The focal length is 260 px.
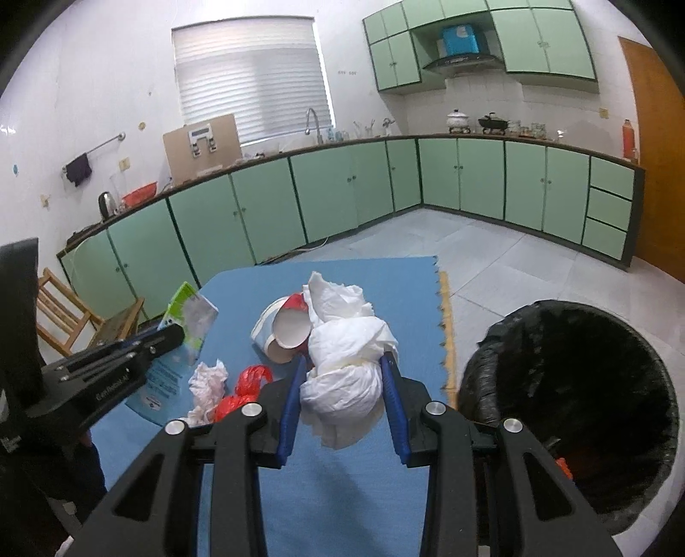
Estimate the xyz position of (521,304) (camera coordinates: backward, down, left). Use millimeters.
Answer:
(-1091, 65, -887)

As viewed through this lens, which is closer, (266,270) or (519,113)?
(266,270)

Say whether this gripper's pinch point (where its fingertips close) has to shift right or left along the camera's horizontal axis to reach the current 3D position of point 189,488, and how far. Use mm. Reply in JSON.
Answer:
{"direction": "left", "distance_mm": 42}

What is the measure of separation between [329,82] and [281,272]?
2555 mm

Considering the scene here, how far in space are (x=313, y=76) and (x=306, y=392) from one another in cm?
286.4

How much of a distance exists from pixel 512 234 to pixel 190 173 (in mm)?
2487

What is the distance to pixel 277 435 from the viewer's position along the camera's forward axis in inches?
2.61

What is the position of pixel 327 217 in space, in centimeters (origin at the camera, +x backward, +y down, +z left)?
(-202.9, -58.2, 12.2)

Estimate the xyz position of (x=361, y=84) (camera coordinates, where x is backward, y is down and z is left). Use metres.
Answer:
(-2.245, -2.298, -0.209)

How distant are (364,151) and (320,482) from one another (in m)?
2.253

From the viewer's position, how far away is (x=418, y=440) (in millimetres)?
63

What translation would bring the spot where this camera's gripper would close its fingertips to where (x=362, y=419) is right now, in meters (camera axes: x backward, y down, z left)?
(0.030, 0.016, -0.007)

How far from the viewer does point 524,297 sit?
1131mm

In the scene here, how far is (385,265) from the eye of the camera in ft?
1.736

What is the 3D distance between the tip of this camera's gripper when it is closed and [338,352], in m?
0.026

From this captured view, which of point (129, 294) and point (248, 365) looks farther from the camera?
point (129, 294)

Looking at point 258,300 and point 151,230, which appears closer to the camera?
point 258,300

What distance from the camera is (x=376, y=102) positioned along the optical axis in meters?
2.435

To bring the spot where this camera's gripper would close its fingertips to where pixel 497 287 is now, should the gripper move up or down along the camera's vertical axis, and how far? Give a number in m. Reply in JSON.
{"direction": "up", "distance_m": 0.056}

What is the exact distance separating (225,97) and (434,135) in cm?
193.5

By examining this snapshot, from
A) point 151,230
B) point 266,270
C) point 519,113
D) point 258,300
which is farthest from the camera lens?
point 519,113

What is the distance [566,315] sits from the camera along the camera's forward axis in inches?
11.57

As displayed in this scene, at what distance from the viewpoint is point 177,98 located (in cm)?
137.3

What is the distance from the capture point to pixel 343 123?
233.0cm

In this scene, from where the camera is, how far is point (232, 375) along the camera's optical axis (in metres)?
0.337

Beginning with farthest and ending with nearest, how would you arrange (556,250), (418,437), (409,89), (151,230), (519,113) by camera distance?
(409,89)
(519,113)
(556,250)
(151,230)
(418,437)

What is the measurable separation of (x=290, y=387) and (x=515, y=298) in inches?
54.64
